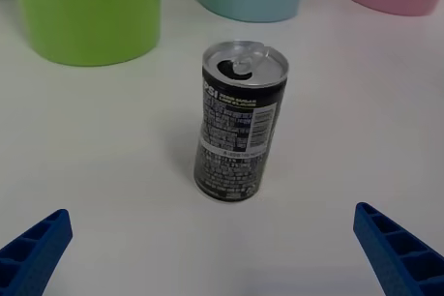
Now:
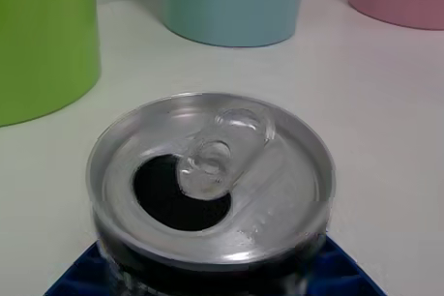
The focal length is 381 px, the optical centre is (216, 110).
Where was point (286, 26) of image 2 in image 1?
[290, 8]
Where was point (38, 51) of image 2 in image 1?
[129, 18]
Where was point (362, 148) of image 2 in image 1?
[329, 90]
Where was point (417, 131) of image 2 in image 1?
[368, 83]
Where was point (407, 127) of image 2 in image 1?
[362, 80]
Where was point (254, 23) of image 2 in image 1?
[267, 5]
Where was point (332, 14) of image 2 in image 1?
[328, 0]
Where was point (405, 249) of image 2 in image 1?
[342, 140]
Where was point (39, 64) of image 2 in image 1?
[129, 26]
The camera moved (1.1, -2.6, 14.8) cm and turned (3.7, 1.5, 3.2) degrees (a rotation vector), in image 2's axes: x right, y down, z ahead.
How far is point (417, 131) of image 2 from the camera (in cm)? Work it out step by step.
Same point in image 1: (368, 83)
Lens distortion: small
Without the rotation = (368, 83) rotated by (-3.7, -1.5, -3.2) degrees = (355, 100)
Shift in x = 355 - 417 = -62 px
Pixels from centre = 355 - 216 = 139 px
Depth = (focal length * move right - pixels from centre * move ahead) / shift = (381 * 1.1 - 139 * 14.8) / (-62) = (419.1 - 2057.2) / (-62) = -1638.1 / (-62) = 26.4 cm
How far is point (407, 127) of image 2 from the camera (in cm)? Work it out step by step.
Same point in image 1: (362, 80)
Lens distortion: small
Without the rotation = (362, 80) rotated by (-3.7, -1.5, -3.2) degrees = (349, 97)
Shift in x = 349 - 407 = -58 px
Pixels from centre = 349 - 216 = 133 px
Depth = (focal length * move right - pixels from centre * move ahead) / shift = (381 * 1.1 - 133 * 14.8) / (-58) = (419.1 - 1968.4) / (-58) = -1549.3 / (-58) = 26.7 cm
